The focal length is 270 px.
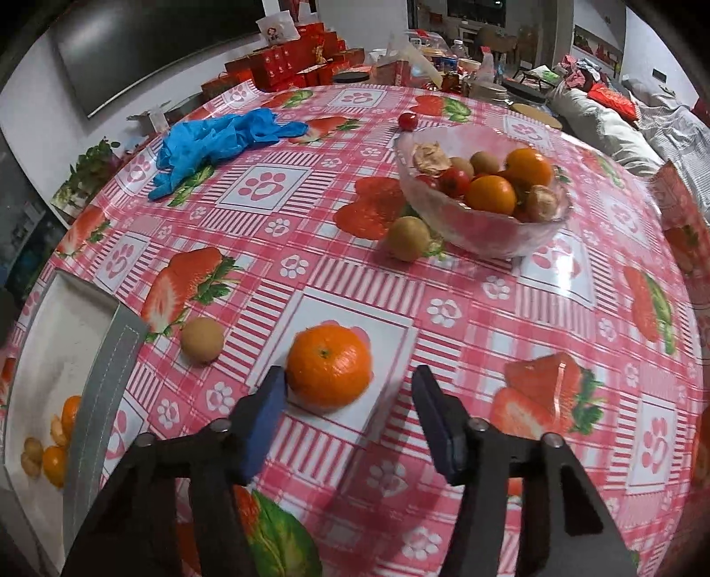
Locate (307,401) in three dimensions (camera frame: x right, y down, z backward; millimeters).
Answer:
(-18, 44, -116)

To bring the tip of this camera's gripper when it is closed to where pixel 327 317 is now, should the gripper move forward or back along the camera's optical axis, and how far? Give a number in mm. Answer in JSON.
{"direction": "forward", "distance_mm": 24}

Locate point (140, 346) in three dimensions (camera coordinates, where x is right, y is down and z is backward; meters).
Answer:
(-0.149, 0.031, -0.153)

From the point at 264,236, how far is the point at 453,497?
7.94 inches

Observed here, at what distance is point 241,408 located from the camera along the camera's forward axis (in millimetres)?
85

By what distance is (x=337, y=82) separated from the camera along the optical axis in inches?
19.72

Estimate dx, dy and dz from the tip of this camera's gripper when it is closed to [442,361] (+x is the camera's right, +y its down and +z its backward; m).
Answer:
(0.048, -0.006, -0.004)

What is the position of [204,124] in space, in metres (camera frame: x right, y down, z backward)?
(-0.216, -0.270, -0.303)

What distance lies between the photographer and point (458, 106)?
11.50 inches

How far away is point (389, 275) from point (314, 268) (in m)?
0.05

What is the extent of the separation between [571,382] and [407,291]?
117 millimetres

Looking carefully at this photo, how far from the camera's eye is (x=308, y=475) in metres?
0.11

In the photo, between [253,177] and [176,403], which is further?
[253,177]

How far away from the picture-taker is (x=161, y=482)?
53mm

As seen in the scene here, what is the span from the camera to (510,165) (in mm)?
147

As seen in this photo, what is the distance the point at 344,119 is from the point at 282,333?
0.943ft

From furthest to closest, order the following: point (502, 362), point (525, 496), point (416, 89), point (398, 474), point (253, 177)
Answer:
point (416, 89) → point (253, 177) → point (502, 362) → point (398, 474) → point (525, 496)

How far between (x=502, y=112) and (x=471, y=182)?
0.923ft

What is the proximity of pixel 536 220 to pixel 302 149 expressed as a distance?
23.3 centimetres

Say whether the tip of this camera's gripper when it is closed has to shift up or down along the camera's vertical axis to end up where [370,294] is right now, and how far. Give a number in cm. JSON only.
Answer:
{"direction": "up", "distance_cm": 4.2}

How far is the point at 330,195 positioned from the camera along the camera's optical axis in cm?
20.6

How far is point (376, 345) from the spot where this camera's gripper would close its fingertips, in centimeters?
2.4

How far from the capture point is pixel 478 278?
15.5cm

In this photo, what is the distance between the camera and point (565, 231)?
16.9 cm

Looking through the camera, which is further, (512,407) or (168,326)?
(168,326)

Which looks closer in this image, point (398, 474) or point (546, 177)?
point (398, 474)

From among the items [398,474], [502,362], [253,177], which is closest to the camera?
[398,474]
